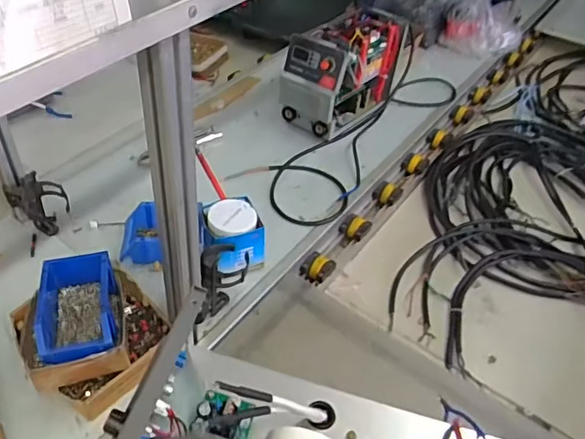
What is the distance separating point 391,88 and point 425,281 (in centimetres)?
58.5

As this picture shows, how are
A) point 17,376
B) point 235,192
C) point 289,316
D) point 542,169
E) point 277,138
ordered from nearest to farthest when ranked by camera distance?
1. point 17,376
2. point 289,316
3. point 235,192
4. point 277,138
5. point 542,169

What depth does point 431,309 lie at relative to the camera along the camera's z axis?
105.1 centimetres

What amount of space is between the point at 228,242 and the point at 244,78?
76.3 cm

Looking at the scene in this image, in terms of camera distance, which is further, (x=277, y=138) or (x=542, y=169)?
(x=542, y=169)

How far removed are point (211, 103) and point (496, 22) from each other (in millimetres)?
941

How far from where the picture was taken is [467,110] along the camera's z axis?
1546 millimetres

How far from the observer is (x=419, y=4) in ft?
5.710

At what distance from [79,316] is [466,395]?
2.000 feet

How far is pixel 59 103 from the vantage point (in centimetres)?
130.1

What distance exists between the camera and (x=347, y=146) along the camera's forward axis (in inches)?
50.04

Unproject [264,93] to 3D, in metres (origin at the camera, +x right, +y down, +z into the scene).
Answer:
(-0.084, -0.368, 1.496)

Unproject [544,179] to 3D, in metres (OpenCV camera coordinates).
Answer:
(0.641, -0.104, 1.406)

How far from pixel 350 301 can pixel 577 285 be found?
48.3cm

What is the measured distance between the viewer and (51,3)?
1.150ft

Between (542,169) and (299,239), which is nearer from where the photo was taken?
(299,239)

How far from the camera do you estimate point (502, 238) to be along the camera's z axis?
123.3 centimetres

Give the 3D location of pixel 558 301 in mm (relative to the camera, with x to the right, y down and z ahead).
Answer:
(532, 165, 1110)

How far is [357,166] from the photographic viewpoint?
122.2cm

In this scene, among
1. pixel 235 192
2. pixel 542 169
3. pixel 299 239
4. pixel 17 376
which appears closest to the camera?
pixel 17 376

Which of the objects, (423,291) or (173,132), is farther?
(423,291)

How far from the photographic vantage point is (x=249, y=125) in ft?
4.247

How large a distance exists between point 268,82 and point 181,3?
3.509 ft
